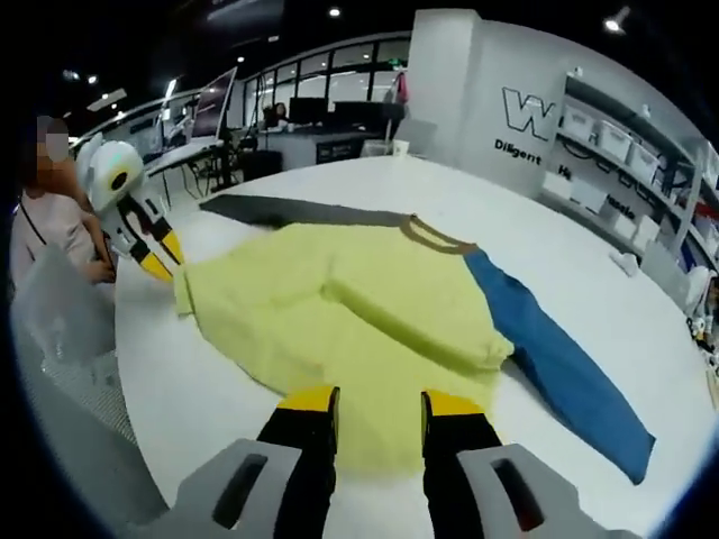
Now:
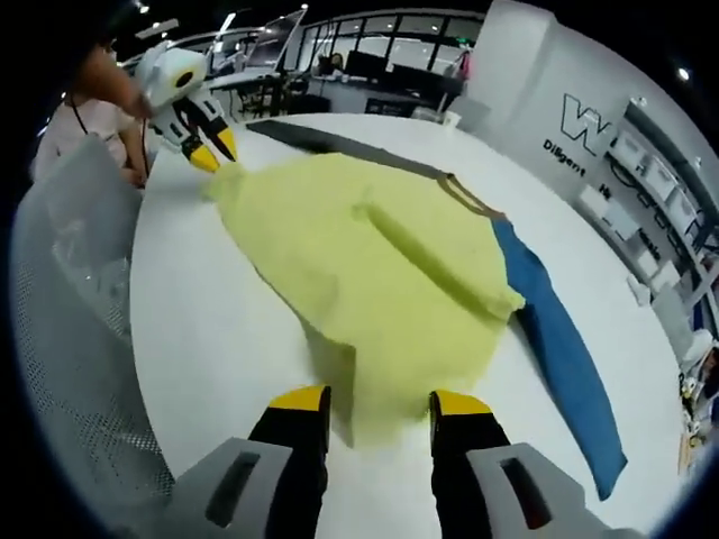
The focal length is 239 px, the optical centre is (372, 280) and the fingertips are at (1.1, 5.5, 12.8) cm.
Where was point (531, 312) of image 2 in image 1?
[524, 355]
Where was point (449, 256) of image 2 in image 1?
[428, 319]
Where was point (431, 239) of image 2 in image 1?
[407, 305]
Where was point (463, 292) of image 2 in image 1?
[448, 356]
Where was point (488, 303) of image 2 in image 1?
[476, 361]
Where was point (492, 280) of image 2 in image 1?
[477, 330]
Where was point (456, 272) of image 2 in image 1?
[439, 337]
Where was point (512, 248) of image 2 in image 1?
[491, 281]
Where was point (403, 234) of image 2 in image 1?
[378, 310]
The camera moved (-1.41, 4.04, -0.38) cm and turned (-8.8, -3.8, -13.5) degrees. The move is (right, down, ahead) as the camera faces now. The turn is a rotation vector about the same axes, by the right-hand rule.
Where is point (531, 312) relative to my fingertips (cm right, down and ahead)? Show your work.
In image 1: (524, 355)
Lens distortion: too large to triangulate
Depth ≈ 21.3 cm
Right of the camera ≈ 17.1 cm
Down from the camera ≈ 3.4 cm
From the fingertips = (right, down, depth) − fingertips = (17.1, 3.4, 21.3) − (1.1, 5.5, 12.8) = (16.0, -2.1, 8.5) cm
Would the fingertips close on that exact spot? no
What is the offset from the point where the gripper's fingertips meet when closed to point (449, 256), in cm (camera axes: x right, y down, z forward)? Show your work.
In image 1: (428, 319)
Lens distortion: small
Corrected for the turn = (428, 319) rotated by (8.8, 3.8, 13.5) degrees = (437, 296)
Shift in y = 296 − 256 = 40 px
Pixels from centre = 296 − 280 = 16 px
Depth = (focal length × move down − pixels from centre × move ahead) ÷ shift = (239 × 4.04 − 16 × (-0.38)) ÷ 40 = (965.56 − (-6.08)) ÷ 40 = 971.64 ÷ 40 = 24.3 cm
Right of the camera ≈ 8.2 cm
Down from the camera ≈ -2.6 cm
From the fingertips = (right, down, depth) − fingertips = (8.2, -2.6, 24.3) − (1.1, 5.5, 12.8) = (7.1, -8.1, 11.5) cm
Would the fingertips close on that exact spot? no
